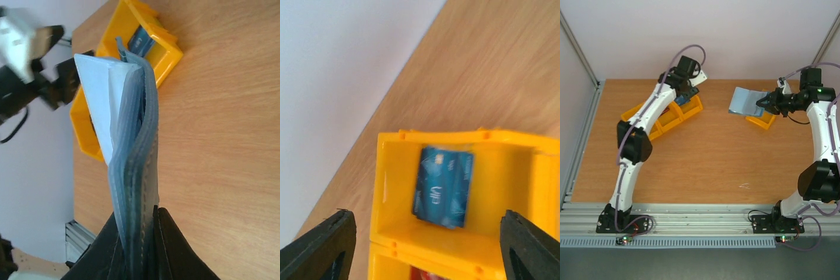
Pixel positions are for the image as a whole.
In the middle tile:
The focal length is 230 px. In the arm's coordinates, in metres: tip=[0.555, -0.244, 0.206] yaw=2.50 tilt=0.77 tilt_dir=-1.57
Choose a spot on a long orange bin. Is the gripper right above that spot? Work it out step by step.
Long orange bin: pixel (547, 178)
Where the gripper would land: (514, 193)
Gap right in the picture ≈ 0.036 m
Gap up in the picture ≈ 0.017 m
Picture right, in the arm's axes = (cos(yaw), sin(yaw)) = (cos(2.50), sin(2.50)) = (-0.801, 0.598)
Picture up, in the arm's axes = (-sin(yaw), cos(yaw)) = (-0.598, -0.801)
Move = gap right × picture right + gap up × picture up = 0.036 × (-0.801, 0.598) + 0.017 × (-0.598, -0.801) = (-0.039, 0.008) m
Goal = tip + move = (0.555, -0.244) + (-0.039, 0.008) = (0.516, -0.236) m
Distance to move = √((-0.039)² + 0.008²) = 0.040 m
Lined up (within 0.02 m)? 0.040 ≥ 0.02, so no
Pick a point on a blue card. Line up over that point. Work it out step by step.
Blue card: pixel (444, 188)
Where the gripper would land: (514, 193)
Gap right in the picture ≈ -0.075 m
Gap up in the picture ≈ 0.004 m
Picture right, in the arm's axes = (cos(yaw), sin(yaw)) = (cos(2.50), sin(2.50)) = (-0.801, 0.598)
Picture up, in the arm's axes = (-sin(yaw), cos(yaw)) = (-0.598, -0.801)
Move = gap right × picture right + gap up × picture up = -0.075 × (-0.801, 0.598) + 0.004 × (-0.598, -0.801) = (0.058, -0.048) m
Goal = tip + move = (0.555, -0.244) + (0.058, -0.048) = (0.613, -0.292) m
Distance to move = √(0.058² + (-0.048)²) = 0.075 m
Lined up before moving (within 0.02 m)? 0.075 ≥ 0.02, so no
